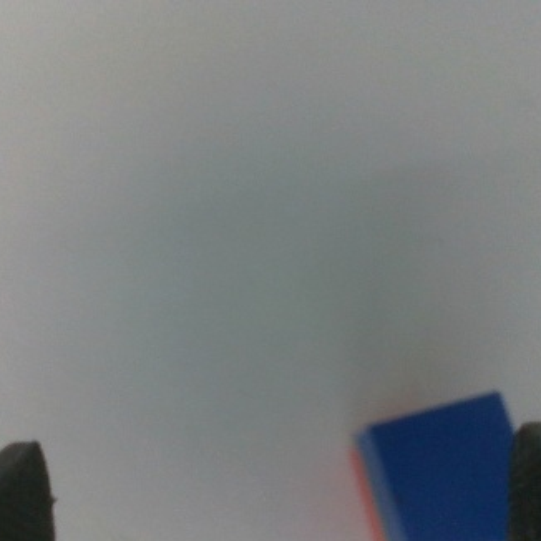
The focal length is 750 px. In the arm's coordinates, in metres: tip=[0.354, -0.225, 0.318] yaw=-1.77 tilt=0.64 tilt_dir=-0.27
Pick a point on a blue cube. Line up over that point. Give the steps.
Blue cube: at (433, 455)
Spot straight below the gripper: (256, 504)
Error right in the image ≈ 0.069 m
Error up in the image ≈ 0.017 m
Image right, in the arm's axes = (cos(yaw), sin(yaw)) = (cos(-1.77), sin(-1.77)) = (-0.198, -0.980)
Image up, in the arm's axes = (-sin(yaw), cos(yaw)) = (0.980, -0.198)
Move = error right * image right + error up * image up = 0.069 * (-0.198, -0.980) + 0.017 * (0.980, -0.198) = (0.003, -0.071) m
Goal = tip + move = (0.354, -0.225) + (0.003, -0.071) = (0.357, -0.296) m
Distance to move = sqrt(0.003^2 + (-0.071)^2) = 0.071 m
Lined up to begin with (within 0.02 m)? 0.071 >= 0.02, so no
